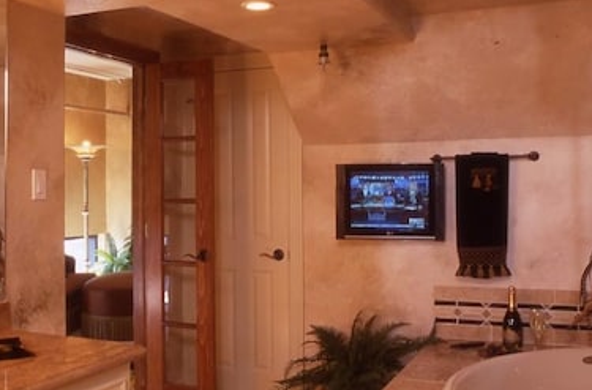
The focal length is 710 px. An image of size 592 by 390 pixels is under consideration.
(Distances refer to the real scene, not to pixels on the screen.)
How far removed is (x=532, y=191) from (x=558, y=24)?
2.83 feet

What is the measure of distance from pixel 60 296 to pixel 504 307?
2215mm

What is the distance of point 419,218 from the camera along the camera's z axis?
12.5 feet

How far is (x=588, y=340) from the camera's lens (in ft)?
11.6

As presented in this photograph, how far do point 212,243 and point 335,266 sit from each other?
714 millimetres

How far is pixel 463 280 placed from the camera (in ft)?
12.5

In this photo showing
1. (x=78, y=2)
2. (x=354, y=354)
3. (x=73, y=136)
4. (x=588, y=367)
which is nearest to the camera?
(x=78, y=2)

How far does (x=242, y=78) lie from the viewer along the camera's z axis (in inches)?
175

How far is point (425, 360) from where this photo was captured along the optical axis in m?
3.20

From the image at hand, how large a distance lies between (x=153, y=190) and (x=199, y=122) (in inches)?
19.7

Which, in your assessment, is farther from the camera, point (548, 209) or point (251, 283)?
point (251, 283)

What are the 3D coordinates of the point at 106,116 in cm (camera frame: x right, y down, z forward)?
(-210, -87, 771)

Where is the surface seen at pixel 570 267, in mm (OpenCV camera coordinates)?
(1348, 355, 3640)

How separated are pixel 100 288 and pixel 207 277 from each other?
1.88 meters

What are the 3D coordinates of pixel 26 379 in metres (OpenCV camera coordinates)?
(-0.71, 0.49, 1.84)

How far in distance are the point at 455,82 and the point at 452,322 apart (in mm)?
1240

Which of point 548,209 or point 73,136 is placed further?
point 73,136

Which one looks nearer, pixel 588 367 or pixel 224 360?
pixel 588 367

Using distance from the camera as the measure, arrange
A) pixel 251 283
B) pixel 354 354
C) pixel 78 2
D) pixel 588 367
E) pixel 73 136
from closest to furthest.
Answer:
pixel 78 2 < pixel 588 367 < pixel 354 354 < pixel 251 283 < pixel 73 136

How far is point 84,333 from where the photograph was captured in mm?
5775

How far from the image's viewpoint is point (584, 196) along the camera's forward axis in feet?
11.8

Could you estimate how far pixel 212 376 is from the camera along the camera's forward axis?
13.4 ft

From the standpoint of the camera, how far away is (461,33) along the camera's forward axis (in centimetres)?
338
